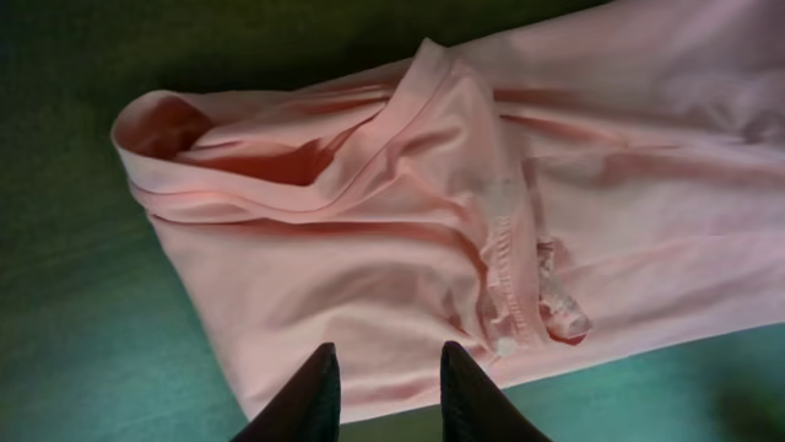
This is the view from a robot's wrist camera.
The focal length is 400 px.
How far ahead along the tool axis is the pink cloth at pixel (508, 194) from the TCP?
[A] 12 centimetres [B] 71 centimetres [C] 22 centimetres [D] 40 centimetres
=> A
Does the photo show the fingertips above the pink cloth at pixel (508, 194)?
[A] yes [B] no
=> B
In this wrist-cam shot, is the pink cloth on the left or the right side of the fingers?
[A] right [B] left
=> A
